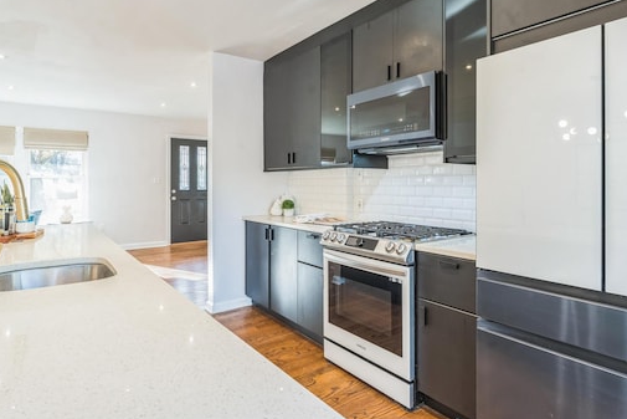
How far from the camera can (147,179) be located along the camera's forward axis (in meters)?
7.20

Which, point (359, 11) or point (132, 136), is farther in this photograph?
point (132, 136)

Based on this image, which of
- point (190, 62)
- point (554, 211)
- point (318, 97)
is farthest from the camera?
point (190, 62)

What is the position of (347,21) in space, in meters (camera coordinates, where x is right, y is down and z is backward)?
(0.25, -1.42, -2.90)

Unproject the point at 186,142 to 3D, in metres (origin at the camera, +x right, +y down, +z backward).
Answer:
(-2.49, -1.33, -7.64)

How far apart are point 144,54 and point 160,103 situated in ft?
8.04

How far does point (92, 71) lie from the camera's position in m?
4.21

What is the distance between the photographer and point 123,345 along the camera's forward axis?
79cm

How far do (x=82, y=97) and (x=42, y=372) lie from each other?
593 cm

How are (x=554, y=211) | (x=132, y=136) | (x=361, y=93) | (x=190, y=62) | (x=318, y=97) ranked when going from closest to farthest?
(x=554, y=211) → (x=361, y=93) → (x=318, y=97) → (x=190, y=62) → (x=132, y=136)

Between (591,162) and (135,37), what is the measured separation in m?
3.36

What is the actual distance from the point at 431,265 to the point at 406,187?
1010mm

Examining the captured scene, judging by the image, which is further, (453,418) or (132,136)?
(132,136)

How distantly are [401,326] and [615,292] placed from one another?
1.06 m

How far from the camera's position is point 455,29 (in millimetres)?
2126

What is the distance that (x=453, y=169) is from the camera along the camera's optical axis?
101 inches

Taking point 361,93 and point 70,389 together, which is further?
point 361,93

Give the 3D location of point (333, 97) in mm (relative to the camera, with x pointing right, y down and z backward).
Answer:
(158, -895, -3090)

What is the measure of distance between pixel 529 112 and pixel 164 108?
603 centimetres

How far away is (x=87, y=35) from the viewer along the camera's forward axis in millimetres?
3176

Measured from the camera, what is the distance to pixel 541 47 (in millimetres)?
1426

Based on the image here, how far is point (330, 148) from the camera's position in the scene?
10.3ft

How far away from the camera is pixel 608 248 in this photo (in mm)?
1283
